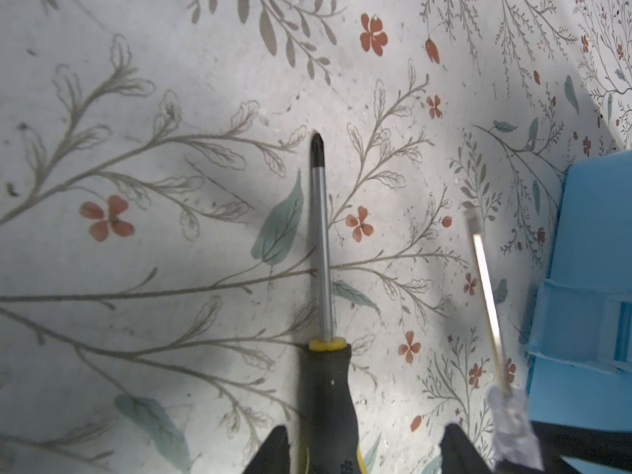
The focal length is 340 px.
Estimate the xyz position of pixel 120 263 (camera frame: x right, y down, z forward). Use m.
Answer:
(-0.054, 0.007, 0.106)

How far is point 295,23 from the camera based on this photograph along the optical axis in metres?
0.135

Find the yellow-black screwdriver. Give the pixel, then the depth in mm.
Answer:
(332, 419), 118 mm

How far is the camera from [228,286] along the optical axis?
12.0 centimetres

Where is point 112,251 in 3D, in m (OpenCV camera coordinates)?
(-0.056, 0.004, 0.105)

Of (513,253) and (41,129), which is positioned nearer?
(41,129)

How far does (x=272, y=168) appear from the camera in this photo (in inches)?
5.07

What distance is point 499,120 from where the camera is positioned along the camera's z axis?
201mm

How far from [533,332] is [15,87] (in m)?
0.257

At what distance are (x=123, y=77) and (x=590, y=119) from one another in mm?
342

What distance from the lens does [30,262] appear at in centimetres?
9.7

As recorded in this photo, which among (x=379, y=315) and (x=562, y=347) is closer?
(x=379, y=315)

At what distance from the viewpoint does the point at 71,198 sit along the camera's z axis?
0.102 metres

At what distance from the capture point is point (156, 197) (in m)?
0.111

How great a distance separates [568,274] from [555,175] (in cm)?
7.3

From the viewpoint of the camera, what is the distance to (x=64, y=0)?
4.05 inches

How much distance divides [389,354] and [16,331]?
0.413 ft

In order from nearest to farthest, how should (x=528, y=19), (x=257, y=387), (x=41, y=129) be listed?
(x=41, y=129) < (x=257, y=387) < (x=528, y=19)
